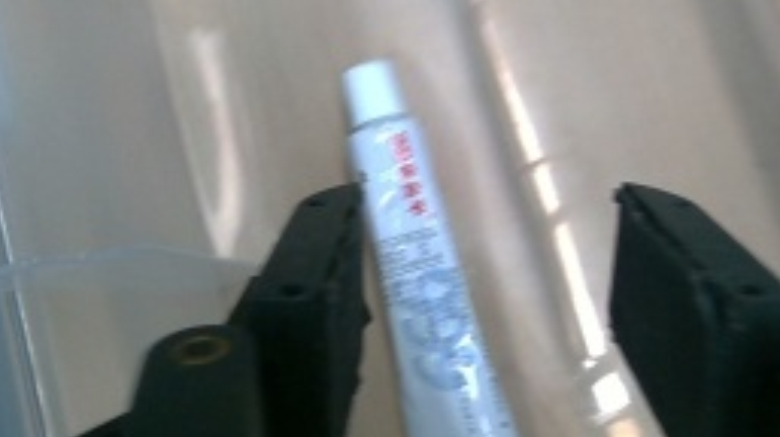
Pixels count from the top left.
Along the camera's viewing axis, the tube is 6 in out.
The camera is separated from the white cap by 7 in.
